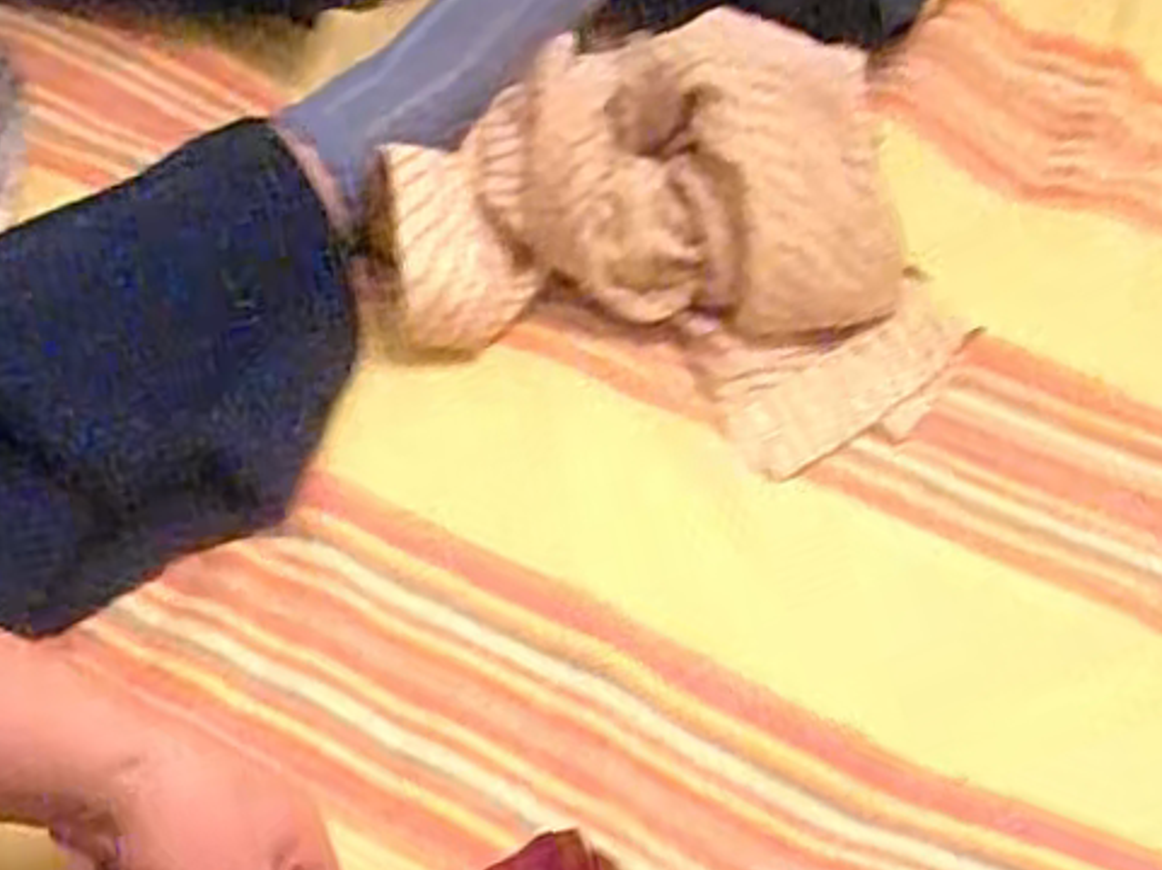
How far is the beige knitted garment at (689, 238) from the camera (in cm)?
63.6
